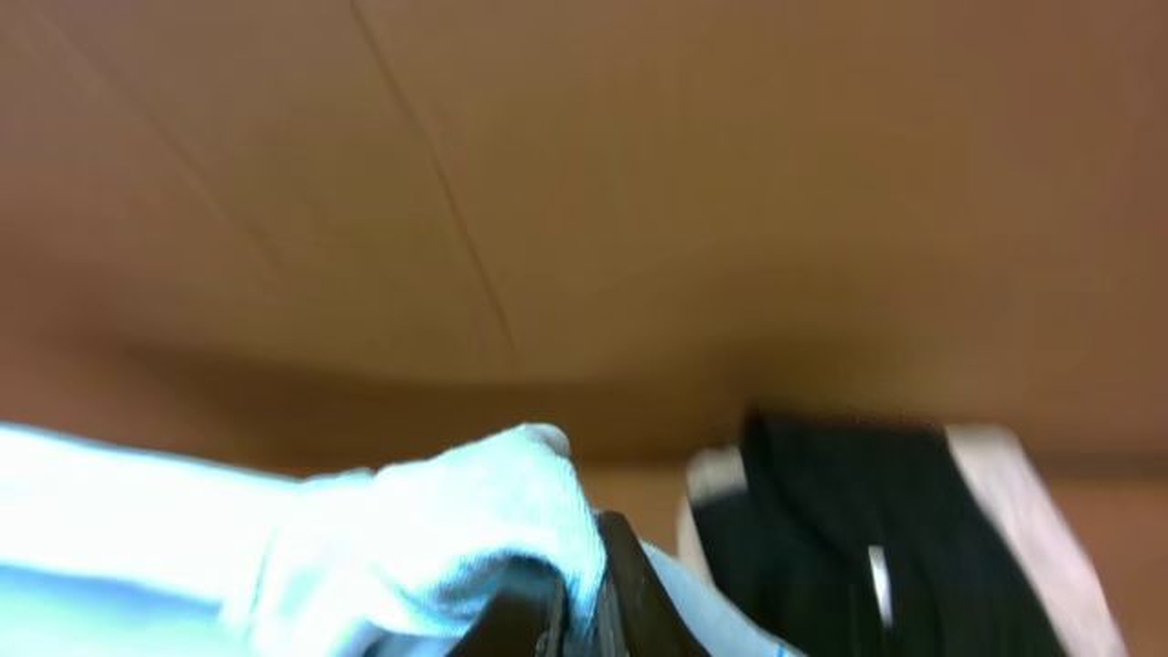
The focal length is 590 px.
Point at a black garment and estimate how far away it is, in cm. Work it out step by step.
Pixel: (853, 486)
Opposite edges: (699, 536), (999, 536)
Size in pixels = 999 - 699 = 300 px
True size ~ 20.9 cm
Distance = focal length * true size / size in pixels = 590 * 20.9 / 300 = 41.1 cm
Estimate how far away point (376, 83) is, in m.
0.31
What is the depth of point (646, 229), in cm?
36.6
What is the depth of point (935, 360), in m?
0.43
